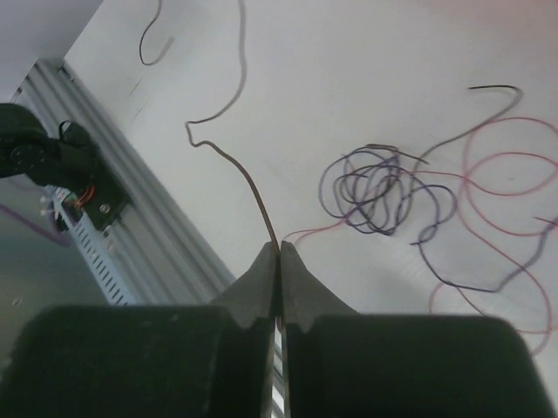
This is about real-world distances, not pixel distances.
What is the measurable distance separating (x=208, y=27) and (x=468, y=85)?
35.1 centimetres

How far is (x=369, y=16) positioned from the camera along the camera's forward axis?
381 mm

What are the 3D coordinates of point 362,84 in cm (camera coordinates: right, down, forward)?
(9.0, -14.2, 37.1)

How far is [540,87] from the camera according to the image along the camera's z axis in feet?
0.992

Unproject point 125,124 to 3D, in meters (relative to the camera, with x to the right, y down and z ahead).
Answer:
(-0.234, -0.134, 0.514)

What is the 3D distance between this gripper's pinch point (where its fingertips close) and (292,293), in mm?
61

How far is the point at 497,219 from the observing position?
298 mm

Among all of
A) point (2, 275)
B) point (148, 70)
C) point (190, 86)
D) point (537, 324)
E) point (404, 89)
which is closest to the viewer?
point (537, 324)

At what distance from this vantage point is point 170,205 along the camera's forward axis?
0.450m

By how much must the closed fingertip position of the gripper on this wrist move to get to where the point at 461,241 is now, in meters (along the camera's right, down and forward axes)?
(0.166, 0.008, 0.157)

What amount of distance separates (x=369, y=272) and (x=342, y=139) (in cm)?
14.4

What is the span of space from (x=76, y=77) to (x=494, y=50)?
24.86 inches

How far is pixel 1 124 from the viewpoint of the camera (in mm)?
382

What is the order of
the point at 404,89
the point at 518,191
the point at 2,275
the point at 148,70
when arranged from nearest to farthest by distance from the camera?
the point at 518,191 < the point at 404,89 < the point at 148,70 < the point at 2,275

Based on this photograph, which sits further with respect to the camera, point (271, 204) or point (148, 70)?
point (148, 70)

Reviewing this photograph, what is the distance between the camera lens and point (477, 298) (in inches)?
11.59

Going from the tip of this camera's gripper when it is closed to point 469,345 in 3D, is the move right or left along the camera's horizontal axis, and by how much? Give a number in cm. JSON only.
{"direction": "right", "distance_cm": 1.9}

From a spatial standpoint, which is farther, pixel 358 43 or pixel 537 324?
pixel 358 43

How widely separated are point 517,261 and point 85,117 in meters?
0.622

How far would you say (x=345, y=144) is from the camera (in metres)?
0.366

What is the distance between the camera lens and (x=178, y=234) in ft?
1.430

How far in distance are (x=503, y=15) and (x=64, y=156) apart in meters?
0.533

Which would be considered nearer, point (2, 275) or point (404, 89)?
point (404, 89)

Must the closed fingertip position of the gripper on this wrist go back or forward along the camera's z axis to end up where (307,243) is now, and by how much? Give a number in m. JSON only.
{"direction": "forward", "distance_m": 0.216}

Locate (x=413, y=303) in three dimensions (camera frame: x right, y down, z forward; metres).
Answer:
(0.124, 0.084, 0.314)

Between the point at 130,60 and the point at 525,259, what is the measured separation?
0.584m

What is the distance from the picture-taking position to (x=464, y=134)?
0.321 meters
